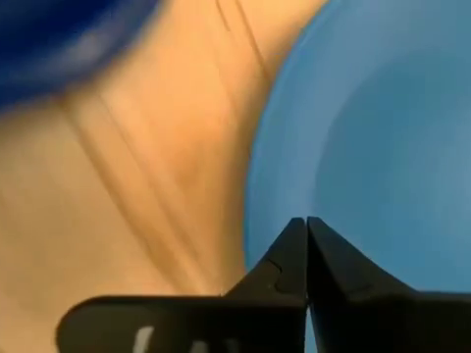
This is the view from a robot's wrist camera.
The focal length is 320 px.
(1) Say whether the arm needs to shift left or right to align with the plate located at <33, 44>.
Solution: The plate located at <33, 44>? left.
